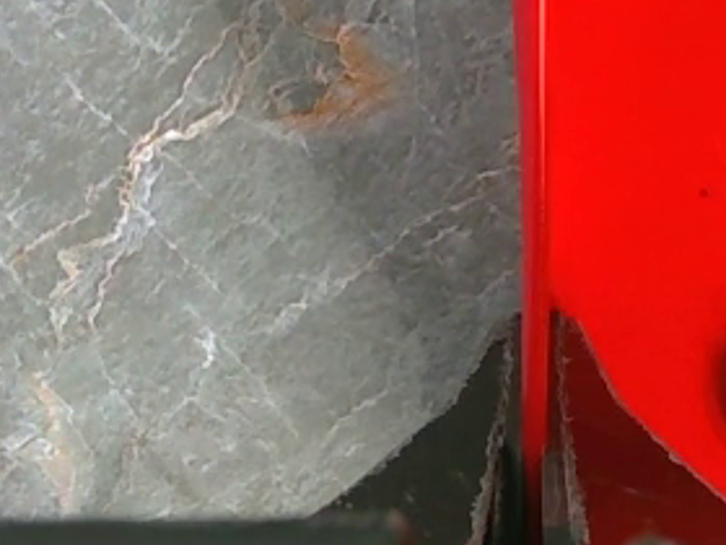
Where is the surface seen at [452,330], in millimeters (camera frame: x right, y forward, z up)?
(14, 157, -9)

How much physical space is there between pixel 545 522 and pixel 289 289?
0.283 ft

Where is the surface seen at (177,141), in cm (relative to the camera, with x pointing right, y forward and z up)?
(-2.7, 15.6, 2.0)

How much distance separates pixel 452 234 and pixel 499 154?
14 mm

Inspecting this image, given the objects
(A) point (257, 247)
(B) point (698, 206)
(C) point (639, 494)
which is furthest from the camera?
(A) point (257, 247)

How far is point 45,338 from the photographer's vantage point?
0.563 feet

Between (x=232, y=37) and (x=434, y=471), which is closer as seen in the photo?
(x=434, y=471)

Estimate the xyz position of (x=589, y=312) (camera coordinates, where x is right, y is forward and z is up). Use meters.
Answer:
(0.033, 0.145, -0.006)

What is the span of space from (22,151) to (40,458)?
5.1 cm

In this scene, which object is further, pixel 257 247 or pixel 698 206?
pixel 257 247

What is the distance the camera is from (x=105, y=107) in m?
0.157

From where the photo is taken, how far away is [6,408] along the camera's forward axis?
0.582 ft

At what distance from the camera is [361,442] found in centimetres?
16.6

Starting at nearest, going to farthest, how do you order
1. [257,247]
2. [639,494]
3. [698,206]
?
[639,494]
[698,206]
[257,247]

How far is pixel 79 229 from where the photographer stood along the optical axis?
0.539 ft

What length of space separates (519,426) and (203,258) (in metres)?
0.073

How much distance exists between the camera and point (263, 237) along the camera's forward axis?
15.8cm

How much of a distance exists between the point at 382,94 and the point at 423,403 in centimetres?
4.9

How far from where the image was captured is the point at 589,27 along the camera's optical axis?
133mm

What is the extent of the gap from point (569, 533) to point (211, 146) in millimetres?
97

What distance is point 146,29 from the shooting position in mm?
152

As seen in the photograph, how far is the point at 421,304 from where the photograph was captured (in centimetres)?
15.6

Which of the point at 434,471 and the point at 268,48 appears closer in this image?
the point at 434,471
